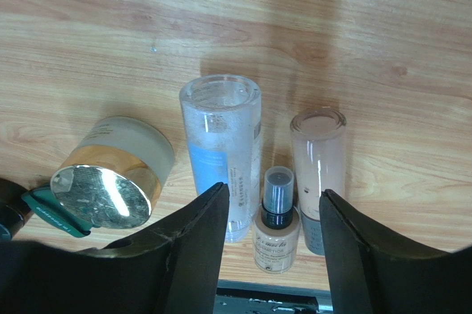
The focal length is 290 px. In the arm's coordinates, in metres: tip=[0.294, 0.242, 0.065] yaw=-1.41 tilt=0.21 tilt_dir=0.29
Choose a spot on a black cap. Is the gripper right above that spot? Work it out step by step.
Black cap: at (278, 224)
Spot straight below the gripper: (275, 138)
Gap right in the image ≈ 0.002 m
Gap up in the image ≈ -0.056 m
Image right, in the arm's axes = (cos(yaw), sin(yaw)) = (cos(-1.41), sin(-1.41)) = (0.160, -0.987)
Image up, in the arm's axes = (-sin(yaw), cos(yaw)) = (0.987, 0.160)
Move = gap right · image right + gap up · image up = 0.002 · (0.160, -0.987) + (-0.056) · (0.987, 0.160) = (-0.055, -0.011) m
Target = tip + move = (0.294, 0.242) + (-0.055, -0.011) = (0.239, 0.231) m
Distance to move = √((-0.055)² + (-0.011)²) = 0.056 m
Lined up (within 0.02 m)? 0.056 ≥ 0.02, so no
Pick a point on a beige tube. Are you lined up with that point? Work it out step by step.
Beige tube: at (319, 161)
Spot straight below the gripper: (275, 138)
Gap right in the image ≈ 0.027 m
Gap up in the image ≈ 0.002 m
Image right, in the arm's axes = (cos(yaw), sin(yaw)) = (cos(-1.41), sin(-1.41)) = (0.160, -0.987)
Image up, in the arm's axes = (-sin(yaw), cos(yaw)) = (0.987, 0.160)
Move = gap right · image right + gap up · image up = 0.027 · (0.160, -0.987) + 0.002 · (0.987, 0.160) = (0.006, -0.026) m
Target = tip + move = (0.294, 0.242) + (0.006, -0.026) = (0.300, 0.216) m
Distance to move = √(0.006² + (-0.026)²) = 0.027 m
Lined up (within 0.02 m)? 0.027 ≥ 0.02, so no
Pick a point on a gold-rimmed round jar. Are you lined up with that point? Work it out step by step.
Gold-rimmed round jar: at (109, 181)
Spot straight below the gripper: (275, 138)
Gap right in the image ≈ -0.093 m
Gap up in the image ≈ -0.002 m
Image right, in the arm's axes = (cos(yaw), sin(yaw)) = (cos(-1.41), sin(-1.41)) = (0.160, -0.987)
Image up, in the arm's axes = (-sin(yaw), cos(yaw)) = (0.987, 0.160)
Move = gap right · image right + gap up · image up = -0.093 · (0.160, -0.987) + (-0.002) · (0.987, 0.160) = (-0.017, 0.091) m
Target = tip + move = (0.294, 0.242) + (-0.017, 0.091) = (0.277, 0.333) m
Distance to move = √((-0.017)² + 0.091²) = 0.093 m
Lined up (within 0.02 m)? 0.093 ≥ 0.02, so no
